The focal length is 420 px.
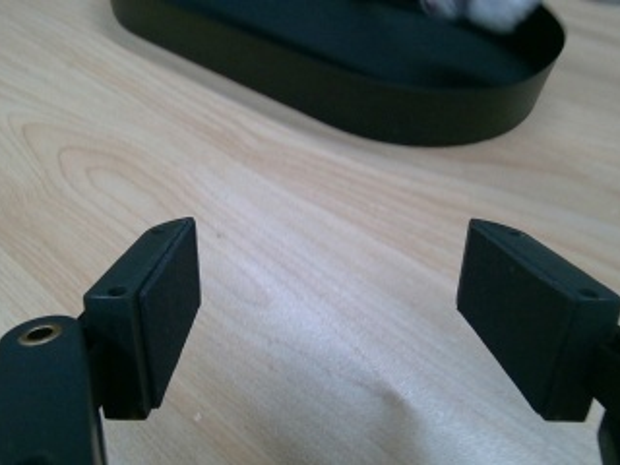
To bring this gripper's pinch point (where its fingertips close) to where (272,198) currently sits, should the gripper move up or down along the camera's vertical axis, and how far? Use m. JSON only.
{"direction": "up", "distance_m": 0.020}

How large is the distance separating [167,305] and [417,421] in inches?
3.15

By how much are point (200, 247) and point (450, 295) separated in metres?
0.09

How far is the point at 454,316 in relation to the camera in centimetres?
14.0

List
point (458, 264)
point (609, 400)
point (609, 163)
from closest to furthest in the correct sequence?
1. point (609, 400)
2. point (458, 264)
3. point (609, 163)

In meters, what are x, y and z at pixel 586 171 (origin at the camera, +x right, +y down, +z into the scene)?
(0.124, -0.028, 0.193)

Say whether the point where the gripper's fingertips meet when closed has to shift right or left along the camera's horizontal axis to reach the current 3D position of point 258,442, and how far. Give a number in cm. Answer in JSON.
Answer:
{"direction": "left", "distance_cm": 1.9}

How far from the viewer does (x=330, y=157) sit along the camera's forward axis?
0.625 ft

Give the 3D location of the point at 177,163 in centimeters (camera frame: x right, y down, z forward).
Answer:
(-5.8, -3.0, 18.3)

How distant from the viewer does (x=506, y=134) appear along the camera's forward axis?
0.684 ft

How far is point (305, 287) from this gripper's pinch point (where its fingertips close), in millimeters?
35

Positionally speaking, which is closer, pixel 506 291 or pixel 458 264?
pixel 506 291

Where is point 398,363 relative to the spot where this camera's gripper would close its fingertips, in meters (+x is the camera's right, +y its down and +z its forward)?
(0.022, 0.033, 0.016)

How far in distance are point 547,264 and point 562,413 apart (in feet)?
0.09

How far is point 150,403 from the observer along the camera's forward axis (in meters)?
0.07

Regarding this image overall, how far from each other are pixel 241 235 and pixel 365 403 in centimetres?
7.4

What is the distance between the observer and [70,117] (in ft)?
0.66

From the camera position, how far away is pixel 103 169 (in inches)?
7.02

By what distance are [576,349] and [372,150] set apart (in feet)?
0.45

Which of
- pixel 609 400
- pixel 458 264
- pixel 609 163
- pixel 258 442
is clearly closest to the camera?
pixel 609 400

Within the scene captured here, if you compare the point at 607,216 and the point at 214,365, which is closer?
the point at 214,365

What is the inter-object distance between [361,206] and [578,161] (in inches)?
4.28

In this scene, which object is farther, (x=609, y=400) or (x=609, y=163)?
(x=609, y=163)

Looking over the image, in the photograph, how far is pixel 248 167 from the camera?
0.601 ft

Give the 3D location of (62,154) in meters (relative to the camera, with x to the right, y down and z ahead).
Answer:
(-0.111, -0.035, 0.184)

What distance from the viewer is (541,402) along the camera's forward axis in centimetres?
7.5

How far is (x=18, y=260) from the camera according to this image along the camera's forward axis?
0.15m
